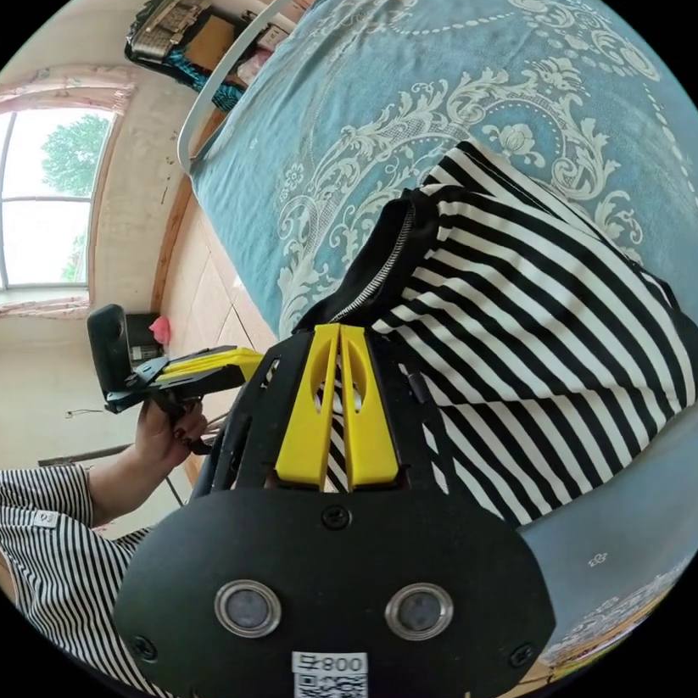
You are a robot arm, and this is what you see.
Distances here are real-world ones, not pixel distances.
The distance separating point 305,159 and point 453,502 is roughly 43.5cm.
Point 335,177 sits 27.8cm from the camera.
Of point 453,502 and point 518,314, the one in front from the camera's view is point 453,502.
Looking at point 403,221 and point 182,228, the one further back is point 182,228.
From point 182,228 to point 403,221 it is 372.3cm.
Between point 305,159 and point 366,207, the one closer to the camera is point 366,207.
